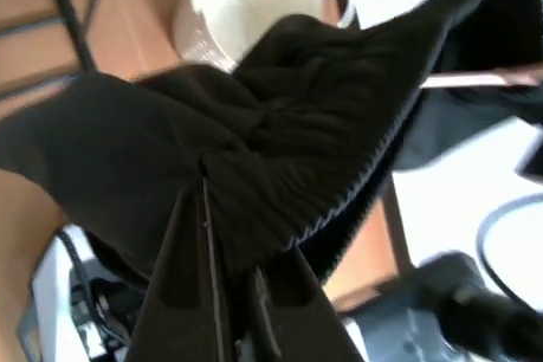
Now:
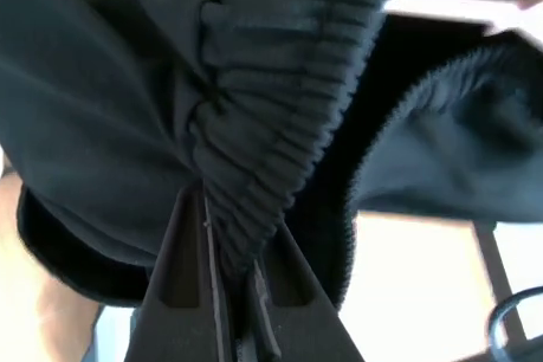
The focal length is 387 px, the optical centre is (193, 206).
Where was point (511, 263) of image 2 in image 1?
[405, 202]
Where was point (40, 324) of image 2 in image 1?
out of view
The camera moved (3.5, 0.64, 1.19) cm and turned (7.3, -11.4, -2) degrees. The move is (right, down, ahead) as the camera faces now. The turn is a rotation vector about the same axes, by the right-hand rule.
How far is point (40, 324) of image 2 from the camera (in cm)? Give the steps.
In image 1: out of view, so can't triangulate
Depth ≈ 118.4 cm
